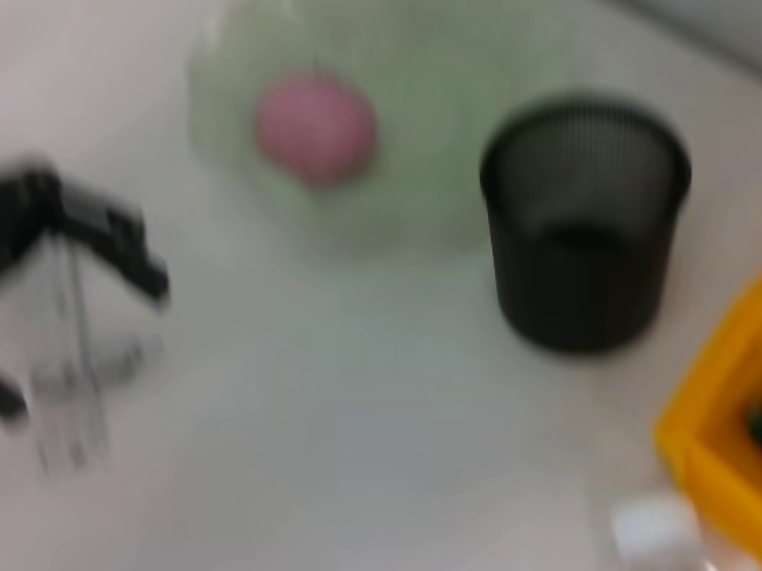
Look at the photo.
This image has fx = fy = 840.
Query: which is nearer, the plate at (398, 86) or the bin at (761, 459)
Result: the bin
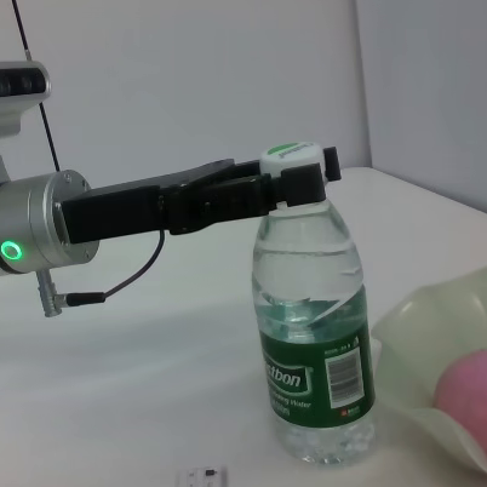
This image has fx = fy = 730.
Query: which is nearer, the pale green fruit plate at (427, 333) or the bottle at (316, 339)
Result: the bottle
